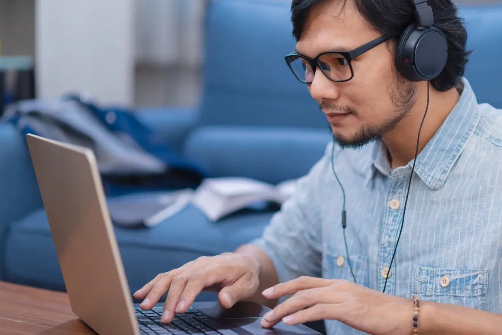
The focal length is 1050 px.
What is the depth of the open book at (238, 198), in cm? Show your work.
Edge pixels: (193, 199), (293, 192)
Physical size ≈ 18.3 cm
Size in the image = sqrt((293 - 193)^2 + (199 - 192)^2) = 100 px
Distance from the camera = focal length * physical size / size in the image = 1050 * 18.3 / 100 = 192.2 cm
